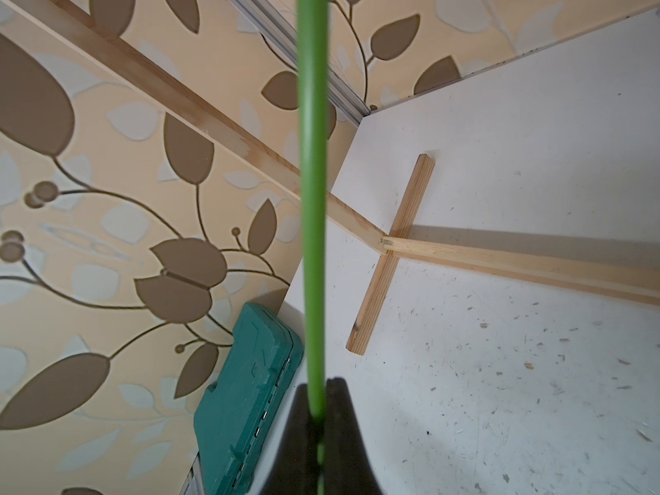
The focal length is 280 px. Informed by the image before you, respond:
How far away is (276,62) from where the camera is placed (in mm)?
526

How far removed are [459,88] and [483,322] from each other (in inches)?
12.67

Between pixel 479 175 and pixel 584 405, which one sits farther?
pixel 479 175

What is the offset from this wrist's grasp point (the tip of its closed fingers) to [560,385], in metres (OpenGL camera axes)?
(0.176, -0.047, -0.122)

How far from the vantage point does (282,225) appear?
58.9 cm

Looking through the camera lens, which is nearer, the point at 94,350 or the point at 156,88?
the point at 156,88

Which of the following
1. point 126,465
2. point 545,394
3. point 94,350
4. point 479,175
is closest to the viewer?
point 545,394

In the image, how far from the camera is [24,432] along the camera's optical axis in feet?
1.340

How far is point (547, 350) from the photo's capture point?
232 millimetres

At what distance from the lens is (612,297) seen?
0.215 meters

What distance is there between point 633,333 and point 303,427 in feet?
0.820

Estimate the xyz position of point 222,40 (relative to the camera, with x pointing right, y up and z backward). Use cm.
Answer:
(-19.0, 33.8, -46.8)

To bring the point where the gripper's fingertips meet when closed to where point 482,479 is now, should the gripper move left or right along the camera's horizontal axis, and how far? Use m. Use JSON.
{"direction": "right", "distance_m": 0.125}

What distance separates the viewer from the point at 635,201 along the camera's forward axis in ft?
0.742

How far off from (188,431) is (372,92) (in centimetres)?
73.3

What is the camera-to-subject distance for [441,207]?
359mm

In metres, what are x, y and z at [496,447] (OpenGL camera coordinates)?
(0.132, -0.149, -0.231)

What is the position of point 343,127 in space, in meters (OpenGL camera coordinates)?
(0.030, 0.253, -0.623)

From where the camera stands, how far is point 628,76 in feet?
0.858

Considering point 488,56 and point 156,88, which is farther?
point 488,56

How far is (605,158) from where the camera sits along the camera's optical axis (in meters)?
0.251

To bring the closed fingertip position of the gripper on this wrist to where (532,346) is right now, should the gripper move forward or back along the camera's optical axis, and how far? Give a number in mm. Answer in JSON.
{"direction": "forward", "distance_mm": 143}

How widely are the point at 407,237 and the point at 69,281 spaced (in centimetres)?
51.1

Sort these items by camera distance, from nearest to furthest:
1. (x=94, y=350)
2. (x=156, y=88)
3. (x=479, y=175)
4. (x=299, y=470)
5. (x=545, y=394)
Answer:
(x=299, y=470), (x=156, y=88), (x=545, y=394), (x=479, y=175), (x=94, y=350)

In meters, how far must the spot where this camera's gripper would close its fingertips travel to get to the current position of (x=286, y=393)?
0.389

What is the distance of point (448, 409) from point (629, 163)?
24.7cm

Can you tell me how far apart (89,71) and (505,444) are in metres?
0.642
